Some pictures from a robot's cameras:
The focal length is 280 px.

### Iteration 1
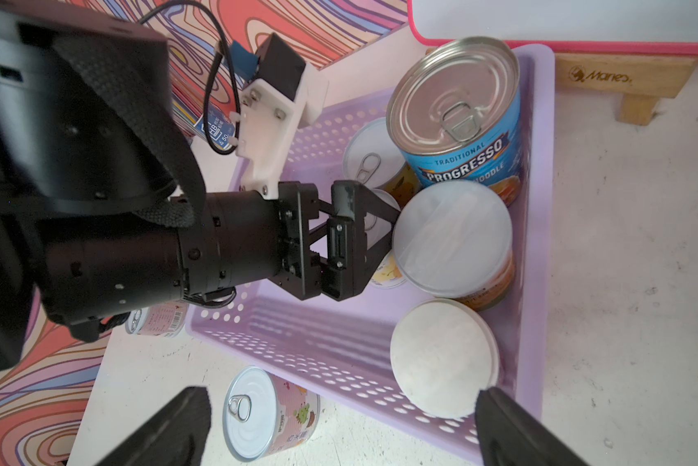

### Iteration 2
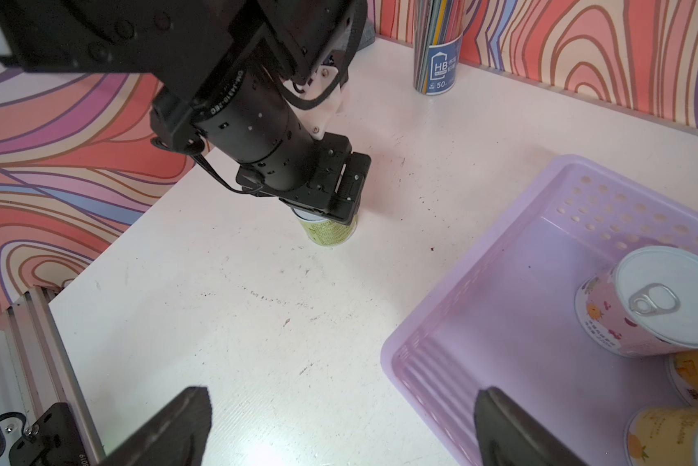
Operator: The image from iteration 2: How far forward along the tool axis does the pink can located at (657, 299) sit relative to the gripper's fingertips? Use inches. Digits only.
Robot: 4.5
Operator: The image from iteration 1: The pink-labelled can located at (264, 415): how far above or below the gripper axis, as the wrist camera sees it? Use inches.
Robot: down by 6.1
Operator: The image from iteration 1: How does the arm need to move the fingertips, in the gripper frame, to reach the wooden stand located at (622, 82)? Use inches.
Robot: right by 7.5, up by 3.8, forward by 6.2
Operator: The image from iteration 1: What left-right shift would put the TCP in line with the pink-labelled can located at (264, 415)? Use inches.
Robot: left by 3.0
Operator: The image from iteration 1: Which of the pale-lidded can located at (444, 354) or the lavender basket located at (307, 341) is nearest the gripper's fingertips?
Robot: pale-lidded can
